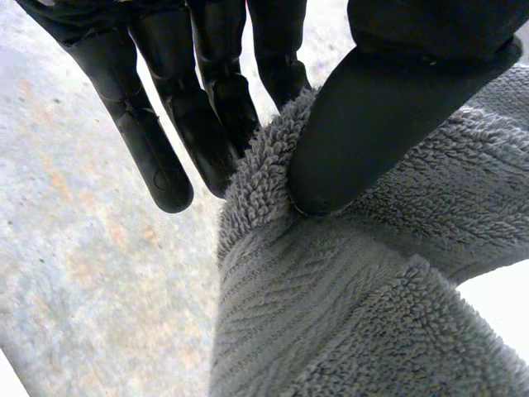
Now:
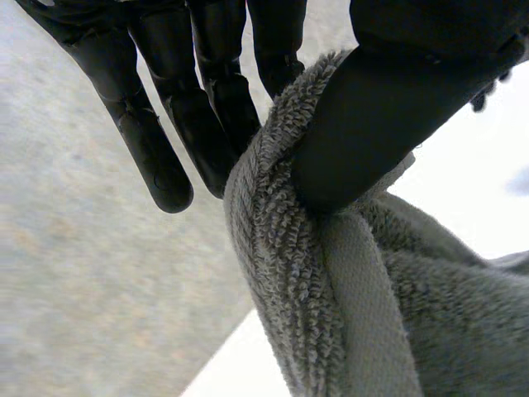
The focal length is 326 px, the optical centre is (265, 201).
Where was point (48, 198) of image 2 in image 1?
[147, 205]
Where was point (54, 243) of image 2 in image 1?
[141, 246]
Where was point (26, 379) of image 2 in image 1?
[82, 367]
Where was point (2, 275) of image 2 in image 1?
[92, 263]
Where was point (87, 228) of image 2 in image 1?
[171, 239]
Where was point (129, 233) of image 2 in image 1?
[205, 253]
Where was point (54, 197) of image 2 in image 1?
[152, 205]
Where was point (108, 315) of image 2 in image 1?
[167, 327]
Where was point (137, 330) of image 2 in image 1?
[189, 350]
